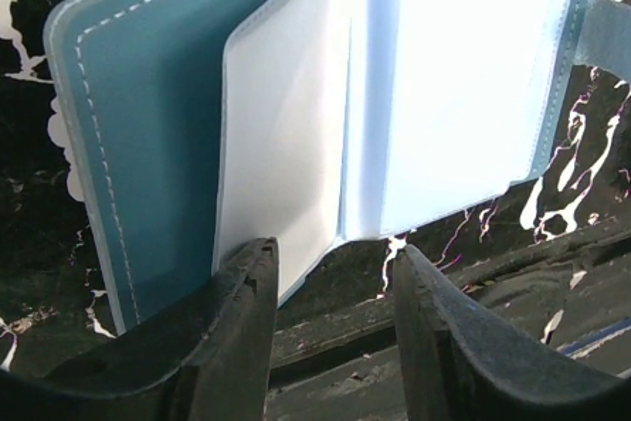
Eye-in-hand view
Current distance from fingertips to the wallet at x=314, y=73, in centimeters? 4.4
